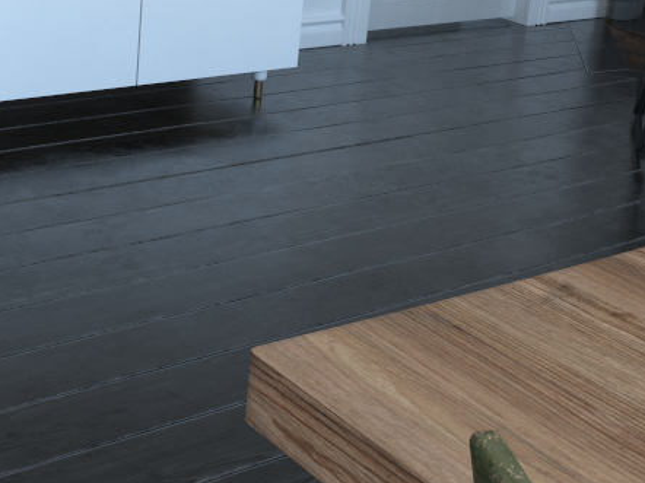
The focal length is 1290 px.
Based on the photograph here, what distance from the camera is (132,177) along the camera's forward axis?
11.0 feet

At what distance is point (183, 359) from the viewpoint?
249cm

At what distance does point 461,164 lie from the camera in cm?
373

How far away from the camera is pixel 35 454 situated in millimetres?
2141

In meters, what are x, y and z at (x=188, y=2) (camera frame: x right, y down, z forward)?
(-0.39, -0.70, 3.73)

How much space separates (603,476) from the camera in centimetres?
90

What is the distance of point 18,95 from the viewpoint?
11.4 feet

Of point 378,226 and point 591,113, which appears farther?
point 591,113

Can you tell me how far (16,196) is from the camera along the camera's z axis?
3.16 m

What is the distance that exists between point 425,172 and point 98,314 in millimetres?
1295

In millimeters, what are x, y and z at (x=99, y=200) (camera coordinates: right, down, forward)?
(-554, -101, 3189)

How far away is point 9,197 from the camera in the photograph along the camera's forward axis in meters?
3.14

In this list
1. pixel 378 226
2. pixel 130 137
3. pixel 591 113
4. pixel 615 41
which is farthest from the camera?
pixel 615 41

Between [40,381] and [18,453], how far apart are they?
0.23 m

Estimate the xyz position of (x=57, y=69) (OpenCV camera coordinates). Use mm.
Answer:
(-740, -478, 3531)

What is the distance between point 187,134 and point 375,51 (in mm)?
1346

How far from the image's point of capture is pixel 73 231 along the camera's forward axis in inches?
118

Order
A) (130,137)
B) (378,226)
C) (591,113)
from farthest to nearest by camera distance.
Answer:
(591,113)
(130,137)
(378,226)

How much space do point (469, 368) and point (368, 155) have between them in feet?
8.92

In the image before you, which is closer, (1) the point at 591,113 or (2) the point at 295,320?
(2) the point at 295,320

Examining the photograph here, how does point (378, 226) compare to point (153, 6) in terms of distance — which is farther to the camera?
point (153, 6)

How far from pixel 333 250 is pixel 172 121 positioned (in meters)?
0.98

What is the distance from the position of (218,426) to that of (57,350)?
1.27ft
